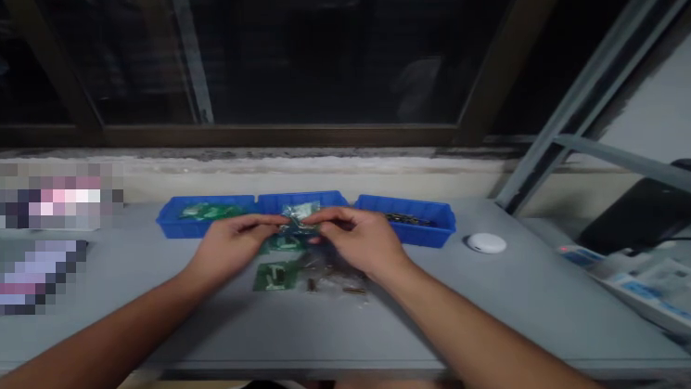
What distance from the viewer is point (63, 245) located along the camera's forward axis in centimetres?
34.8

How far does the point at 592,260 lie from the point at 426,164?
34.1 centimetres

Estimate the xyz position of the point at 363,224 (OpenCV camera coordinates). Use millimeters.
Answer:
(21, 47, 348)

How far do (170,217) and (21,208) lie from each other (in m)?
0.239

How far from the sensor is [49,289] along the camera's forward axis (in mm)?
322

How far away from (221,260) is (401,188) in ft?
1.472

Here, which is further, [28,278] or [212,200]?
[212,200]

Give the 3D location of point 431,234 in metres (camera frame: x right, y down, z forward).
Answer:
(0.125, 0.079, 0.454)

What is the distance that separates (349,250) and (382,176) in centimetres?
33.5

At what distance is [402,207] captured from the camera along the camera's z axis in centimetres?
53.4

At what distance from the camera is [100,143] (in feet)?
1.723

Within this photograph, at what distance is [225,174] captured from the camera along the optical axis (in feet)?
1.870

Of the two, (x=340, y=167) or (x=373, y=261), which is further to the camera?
(x=340, y=167)

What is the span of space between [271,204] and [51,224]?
14.59 inches

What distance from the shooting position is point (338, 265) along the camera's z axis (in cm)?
39.6

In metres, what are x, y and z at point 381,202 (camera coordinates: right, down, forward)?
(0.061, 0.021, 0.532)

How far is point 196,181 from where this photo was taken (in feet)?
1.860

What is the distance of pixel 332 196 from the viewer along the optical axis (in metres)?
0.531

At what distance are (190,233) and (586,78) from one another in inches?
25.07

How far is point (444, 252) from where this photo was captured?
460mm
